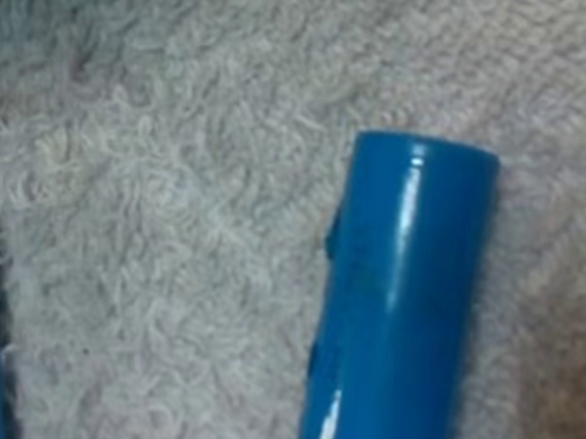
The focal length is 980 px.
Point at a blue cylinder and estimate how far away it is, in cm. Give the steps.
Pixel: (406, 241)
Edge pixels: (309, 368), (453, 394)
Size in pixels = √((453 − 309)² + (394 − 368)²) = 146 px
Real size ≈ 1.8 cm
Distance = focal length × real size ÷ size in pixels = 980 × 1.8 ÷ 146 = 12.1 cm
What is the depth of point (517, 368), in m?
0.12
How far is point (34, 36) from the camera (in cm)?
15.5
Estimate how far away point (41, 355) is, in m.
0.15
